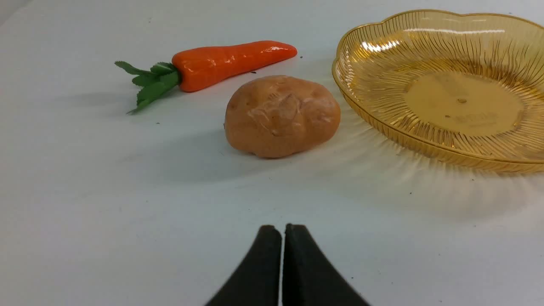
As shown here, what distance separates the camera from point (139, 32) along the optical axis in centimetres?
51.2

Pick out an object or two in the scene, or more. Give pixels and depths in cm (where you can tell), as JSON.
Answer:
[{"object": "potato", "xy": [282, 116], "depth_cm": 28.3}, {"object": "carrot", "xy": [231, 61], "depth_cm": 40.5}, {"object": "amber plate", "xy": [361, 98]}]

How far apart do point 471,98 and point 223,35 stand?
30.3 cm

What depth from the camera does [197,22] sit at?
53.1cm

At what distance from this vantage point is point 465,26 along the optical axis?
41.9cm

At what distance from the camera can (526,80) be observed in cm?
38.2

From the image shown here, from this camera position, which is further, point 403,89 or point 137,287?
point 403,89

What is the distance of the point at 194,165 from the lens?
12.64 inches

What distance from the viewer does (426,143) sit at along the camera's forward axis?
0.274 metres

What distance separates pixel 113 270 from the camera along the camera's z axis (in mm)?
250

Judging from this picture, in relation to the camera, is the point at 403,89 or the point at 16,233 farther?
the point at 403,89

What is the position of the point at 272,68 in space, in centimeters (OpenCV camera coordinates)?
(-0.1, -10.2, 43.6)

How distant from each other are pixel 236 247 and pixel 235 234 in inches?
0.42

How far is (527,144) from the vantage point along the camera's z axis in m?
0.320

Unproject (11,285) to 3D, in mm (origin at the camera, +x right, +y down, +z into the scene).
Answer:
(-167, 81, 244)

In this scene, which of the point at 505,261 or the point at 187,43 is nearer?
the point at 505,261

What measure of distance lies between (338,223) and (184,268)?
10.9 centimetres

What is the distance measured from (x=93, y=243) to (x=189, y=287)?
8.0cm
